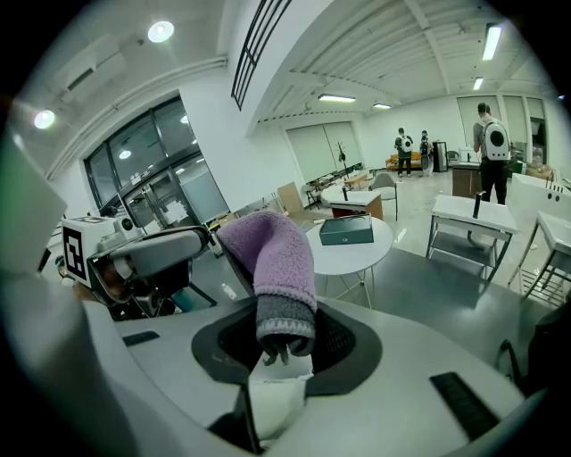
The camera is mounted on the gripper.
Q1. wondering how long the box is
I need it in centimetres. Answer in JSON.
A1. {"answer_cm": 24.2}

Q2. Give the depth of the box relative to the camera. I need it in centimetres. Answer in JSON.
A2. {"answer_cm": 58.3}

